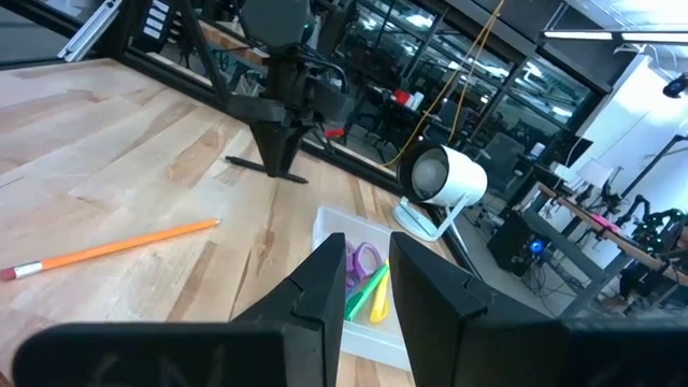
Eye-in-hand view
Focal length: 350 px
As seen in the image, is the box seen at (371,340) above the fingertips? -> no
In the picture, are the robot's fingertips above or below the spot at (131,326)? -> above
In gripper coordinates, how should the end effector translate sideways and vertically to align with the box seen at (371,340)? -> right 1.3 cm and down 17.0 cm
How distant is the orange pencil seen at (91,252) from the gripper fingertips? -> 26.5 cm
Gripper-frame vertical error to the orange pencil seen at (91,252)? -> down 8.3 cm
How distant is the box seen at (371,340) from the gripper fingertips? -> 22.1 cm
